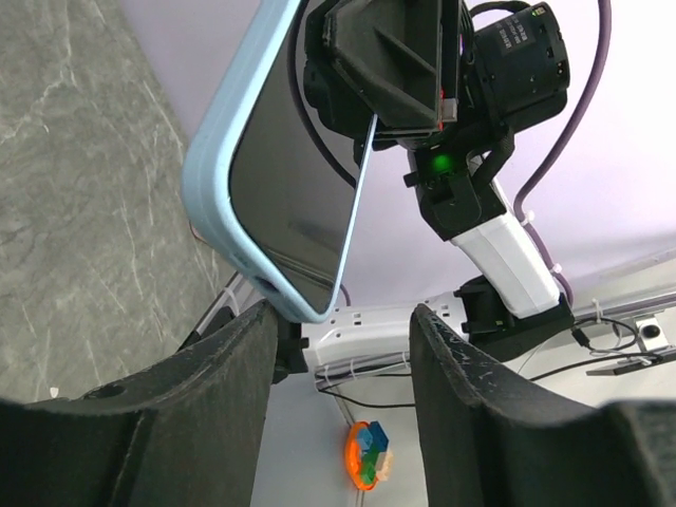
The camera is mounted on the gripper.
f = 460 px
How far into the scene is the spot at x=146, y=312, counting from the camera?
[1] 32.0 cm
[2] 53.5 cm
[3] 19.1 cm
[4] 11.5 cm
2
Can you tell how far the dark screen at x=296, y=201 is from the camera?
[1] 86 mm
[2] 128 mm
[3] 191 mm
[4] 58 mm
2
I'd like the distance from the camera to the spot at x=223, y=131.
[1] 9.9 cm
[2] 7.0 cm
1
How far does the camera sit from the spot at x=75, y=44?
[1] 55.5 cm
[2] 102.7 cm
1
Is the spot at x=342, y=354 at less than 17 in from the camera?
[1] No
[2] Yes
1
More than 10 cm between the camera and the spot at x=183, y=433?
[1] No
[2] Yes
1
